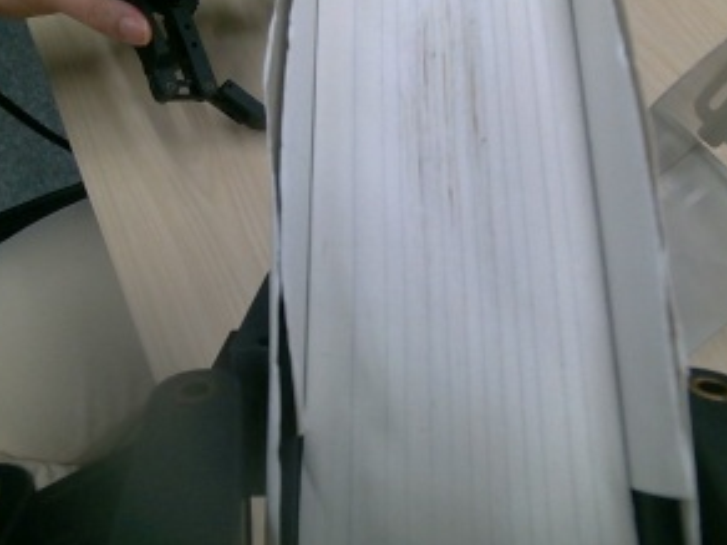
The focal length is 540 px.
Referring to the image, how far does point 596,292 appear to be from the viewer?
0.071 meters

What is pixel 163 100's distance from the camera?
0.307 metres

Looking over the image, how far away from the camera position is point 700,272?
298 mm

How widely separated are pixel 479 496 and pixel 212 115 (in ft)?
1.096

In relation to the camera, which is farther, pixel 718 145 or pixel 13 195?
pixel 13 195

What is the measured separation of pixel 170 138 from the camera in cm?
35.1

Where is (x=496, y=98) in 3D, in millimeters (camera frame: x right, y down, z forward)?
(19, -25, 76)

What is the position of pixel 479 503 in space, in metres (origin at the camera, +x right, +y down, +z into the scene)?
(0.015, 0.029, 0.068)

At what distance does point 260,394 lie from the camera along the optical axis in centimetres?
7.8

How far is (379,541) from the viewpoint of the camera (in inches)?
2.70

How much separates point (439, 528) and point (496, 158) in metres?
0.049

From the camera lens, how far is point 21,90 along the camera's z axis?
3.902 feet

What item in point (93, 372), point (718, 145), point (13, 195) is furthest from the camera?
point (13, 195)

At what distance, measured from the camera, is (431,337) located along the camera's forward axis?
71 millimetres

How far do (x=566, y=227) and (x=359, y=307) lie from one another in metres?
0.030

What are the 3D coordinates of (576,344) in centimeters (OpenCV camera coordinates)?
(2.8, 0.9, 7.0)

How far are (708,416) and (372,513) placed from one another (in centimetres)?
4.4

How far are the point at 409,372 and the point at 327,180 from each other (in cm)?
2.8

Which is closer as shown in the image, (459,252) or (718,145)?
(459,252)

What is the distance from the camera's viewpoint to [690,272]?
0.298 m

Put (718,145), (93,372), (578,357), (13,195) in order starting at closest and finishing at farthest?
1. (578,357)
2. (718,145)
3. (93,372)
4. (13,195)

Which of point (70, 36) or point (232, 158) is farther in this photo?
point (70, 36)

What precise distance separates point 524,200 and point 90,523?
66mm
